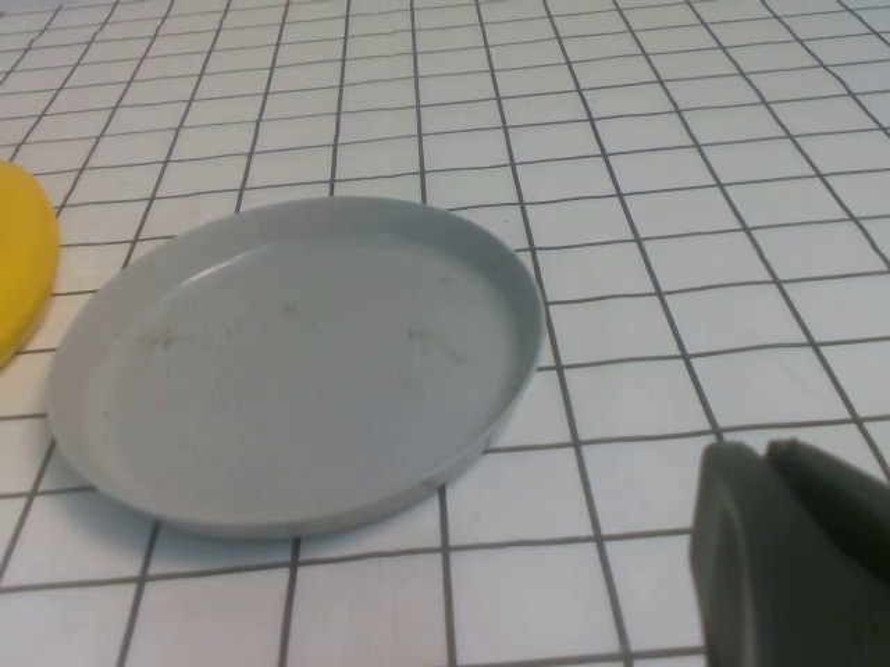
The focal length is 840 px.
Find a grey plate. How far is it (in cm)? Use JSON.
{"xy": [299, 355], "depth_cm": 33.9}
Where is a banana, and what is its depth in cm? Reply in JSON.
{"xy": [21, 266], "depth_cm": 35.6}
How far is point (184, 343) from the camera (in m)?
0.35
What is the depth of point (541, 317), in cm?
32.2
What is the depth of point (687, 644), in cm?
23.4
